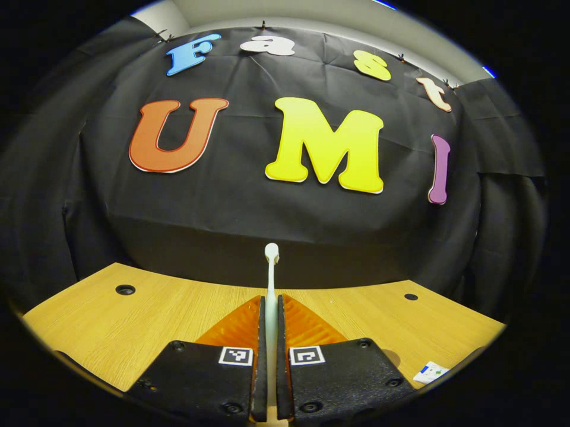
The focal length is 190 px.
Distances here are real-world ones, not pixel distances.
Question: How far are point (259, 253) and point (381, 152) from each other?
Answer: 18.8 inches or so.

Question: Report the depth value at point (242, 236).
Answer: Point (242, 236) sits about 17.3 inches away.

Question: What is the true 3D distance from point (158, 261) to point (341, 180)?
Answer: Just about 21.6 inches.

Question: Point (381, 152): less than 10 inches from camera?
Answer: Nope.

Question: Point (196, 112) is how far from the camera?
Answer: That's 16.9 inches.

